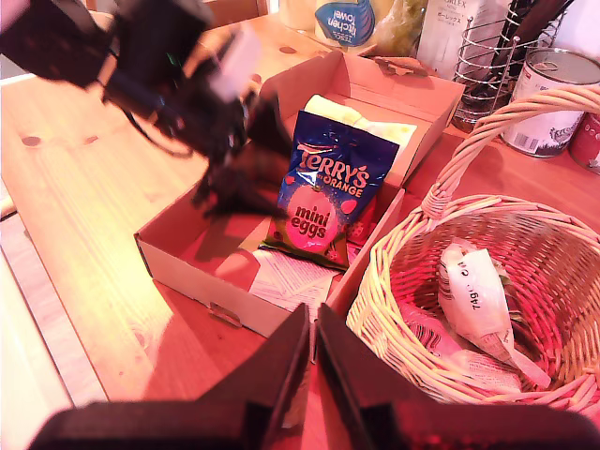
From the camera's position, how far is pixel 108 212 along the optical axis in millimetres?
511

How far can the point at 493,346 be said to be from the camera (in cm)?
33.6

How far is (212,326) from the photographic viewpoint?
40.6 cm

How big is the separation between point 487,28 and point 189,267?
1.903ft

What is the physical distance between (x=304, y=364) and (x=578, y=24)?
0.70m

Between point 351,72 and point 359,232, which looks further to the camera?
point 351,72

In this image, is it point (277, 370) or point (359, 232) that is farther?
point (359, 232)

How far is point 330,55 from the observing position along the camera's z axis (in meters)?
0.62

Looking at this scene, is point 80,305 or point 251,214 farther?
point 251,214

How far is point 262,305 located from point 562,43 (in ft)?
1.96

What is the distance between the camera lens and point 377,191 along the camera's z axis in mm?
452

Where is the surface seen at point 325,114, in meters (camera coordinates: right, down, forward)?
(0.021, -0.120, 0.450)

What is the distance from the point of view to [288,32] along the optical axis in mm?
898

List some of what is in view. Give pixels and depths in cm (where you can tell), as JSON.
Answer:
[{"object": "cardboard box", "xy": [188, 272], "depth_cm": 38.2}, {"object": "yellow kitchen towel pack", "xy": [342, 19], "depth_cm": 77.2}, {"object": "wooden table", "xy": [85, 187], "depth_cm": 54.2}, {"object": "cream bag", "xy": [361, 116]}, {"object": "woven basket", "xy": [394, 310]}]

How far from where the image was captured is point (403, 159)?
19.48 inches

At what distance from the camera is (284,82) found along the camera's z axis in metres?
0.54

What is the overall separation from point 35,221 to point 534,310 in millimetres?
539

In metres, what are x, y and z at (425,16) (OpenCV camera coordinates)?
(0.203, -0.359, 0.725)
